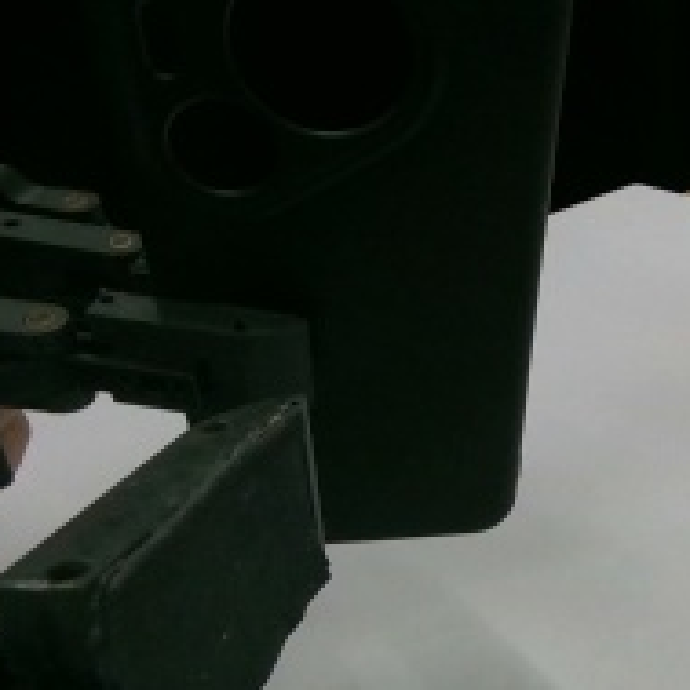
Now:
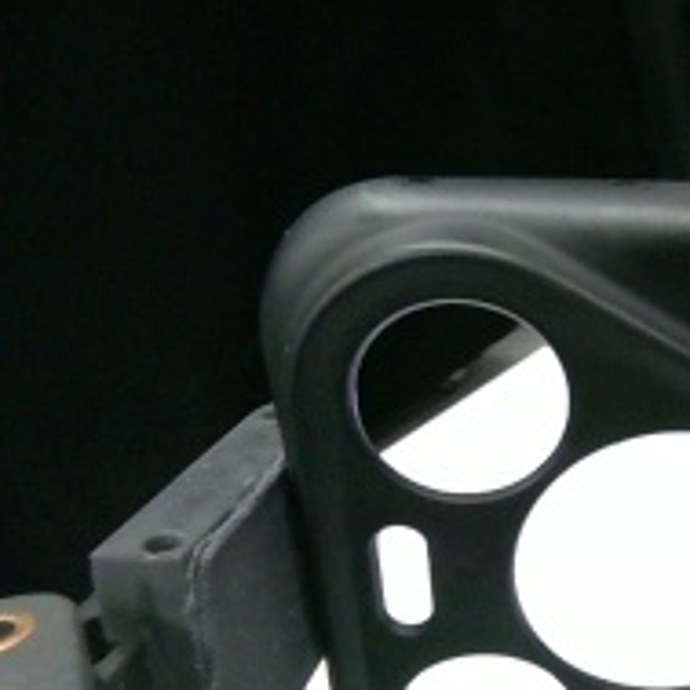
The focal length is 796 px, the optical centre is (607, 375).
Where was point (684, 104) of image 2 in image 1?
[670, 105]
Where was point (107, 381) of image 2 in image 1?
hidden
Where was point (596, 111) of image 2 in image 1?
[587, 100]
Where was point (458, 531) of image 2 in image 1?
moved
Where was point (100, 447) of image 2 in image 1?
hidden
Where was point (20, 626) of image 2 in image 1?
on the gripper
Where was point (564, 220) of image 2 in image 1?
out of view
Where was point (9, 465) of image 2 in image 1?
out of view
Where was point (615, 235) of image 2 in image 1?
out of view
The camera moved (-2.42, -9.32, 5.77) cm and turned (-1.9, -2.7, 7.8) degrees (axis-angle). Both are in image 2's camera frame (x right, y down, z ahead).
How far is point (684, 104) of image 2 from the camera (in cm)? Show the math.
Match in image 1: (670, 105)
Lens distortion: small
Without the rotation = (670, 105) rotated by (1.9, 2.7, -7.8) degrees = (669, 65)
Parallax in y = 65 - 104 = -39 px
Pixels from centre = 65 - 375 = -310 px
Depth = (focal length * move down - pixels from centre * move ahead) / parallax = (796 * (-9.32) - (-310) * 5.77) / (-39) = (-7418.72 - (-1788.7)) / (-39) = -5630.02 / (-39) = 144.4 cm
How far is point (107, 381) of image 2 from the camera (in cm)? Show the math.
Match in image 1: hidden, so can't triangulate
Depth by eye: about 107.4 cm
